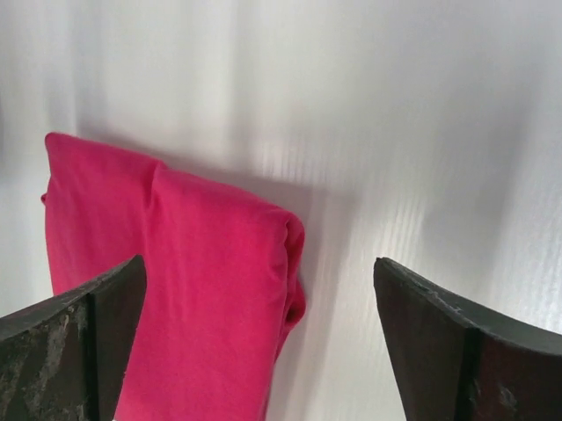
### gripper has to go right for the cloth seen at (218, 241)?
no

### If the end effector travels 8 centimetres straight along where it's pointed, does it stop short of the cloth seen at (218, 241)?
no

